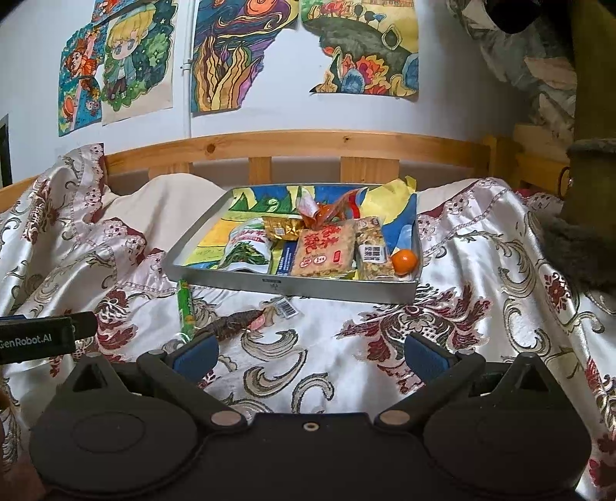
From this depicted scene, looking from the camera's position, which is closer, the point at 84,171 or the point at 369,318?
the point at 369,318

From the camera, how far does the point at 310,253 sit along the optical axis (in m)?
0.357

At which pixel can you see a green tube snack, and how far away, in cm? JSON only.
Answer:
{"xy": [185, 308], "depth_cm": 32.4}

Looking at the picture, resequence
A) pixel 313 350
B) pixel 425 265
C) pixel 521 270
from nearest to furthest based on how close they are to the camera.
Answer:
pixel 313 350 < pixel 521 270 < pixel 425 265

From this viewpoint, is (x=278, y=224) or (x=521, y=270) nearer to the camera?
(x=521, y=270)

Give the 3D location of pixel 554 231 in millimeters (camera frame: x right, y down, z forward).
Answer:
(234, -33, 202)

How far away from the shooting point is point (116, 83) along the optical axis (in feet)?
1.751

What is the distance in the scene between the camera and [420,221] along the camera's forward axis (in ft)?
1.334

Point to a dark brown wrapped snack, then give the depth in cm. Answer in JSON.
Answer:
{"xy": [234, 325], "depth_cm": 29.5}

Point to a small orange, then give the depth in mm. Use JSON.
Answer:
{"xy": [404, 261], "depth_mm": 324}

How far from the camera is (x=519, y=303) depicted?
0.794 ft

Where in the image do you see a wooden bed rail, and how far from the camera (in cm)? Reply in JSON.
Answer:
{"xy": [308, 143], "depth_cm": 53.1}

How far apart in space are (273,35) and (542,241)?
2.102 ft

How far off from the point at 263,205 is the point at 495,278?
41.4 centimetres

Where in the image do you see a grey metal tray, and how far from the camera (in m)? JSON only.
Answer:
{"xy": [330, 288], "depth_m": 0.321}

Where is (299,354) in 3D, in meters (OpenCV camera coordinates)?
(-0.010, 0.071, 0.222)

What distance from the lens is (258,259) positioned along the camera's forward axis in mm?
386

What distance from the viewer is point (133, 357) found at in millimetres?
255

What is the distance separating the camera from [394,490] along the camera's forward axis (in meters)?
0.036

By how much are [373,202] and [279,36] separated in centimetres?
44.1

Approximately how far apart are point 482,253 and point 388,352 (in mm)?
177

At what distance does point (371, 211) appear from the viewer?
1.567 feet
